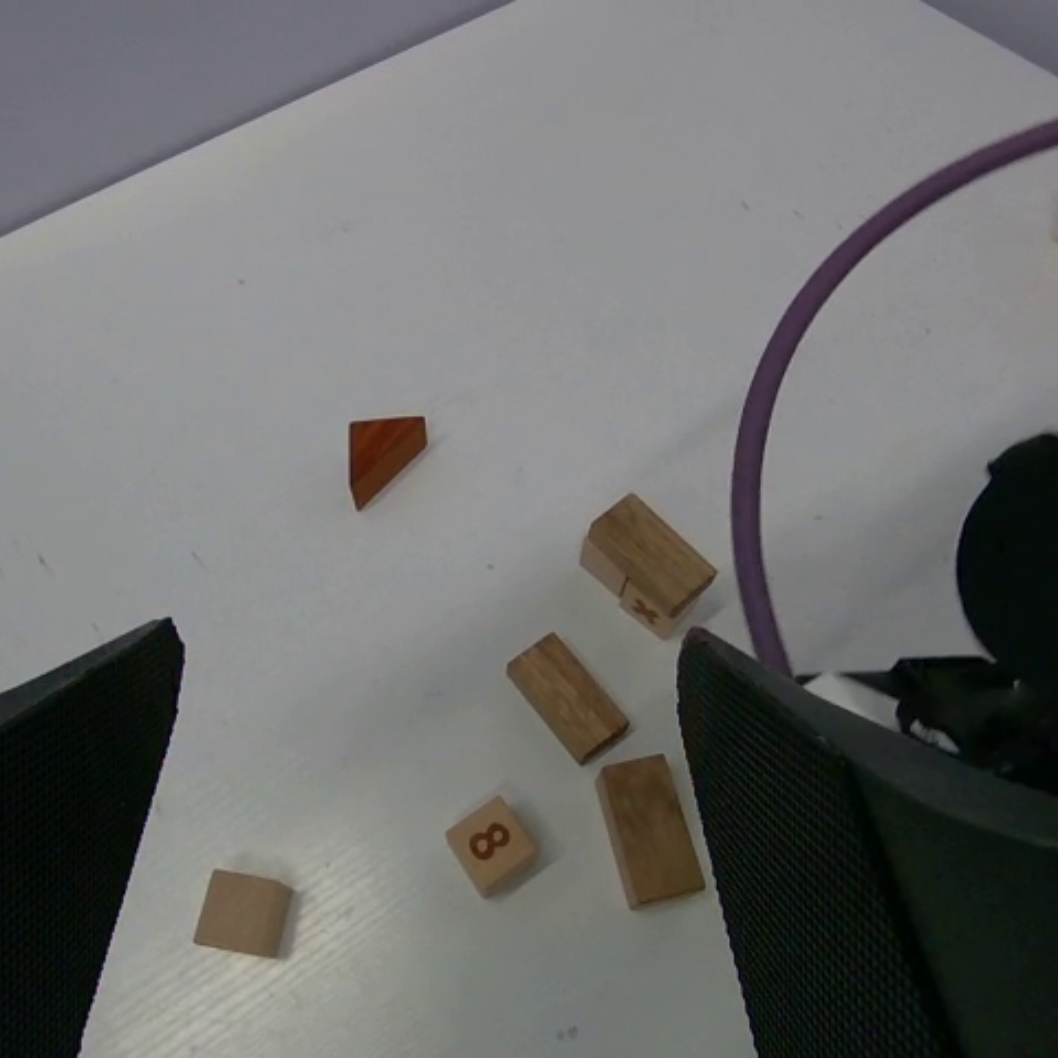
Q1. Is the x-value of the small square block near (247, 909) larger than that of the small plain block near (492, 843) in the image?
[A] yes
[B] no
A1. B

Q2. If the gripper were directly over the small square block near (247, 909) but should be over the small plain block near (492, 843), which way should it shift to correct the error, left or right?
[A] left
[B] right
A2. B

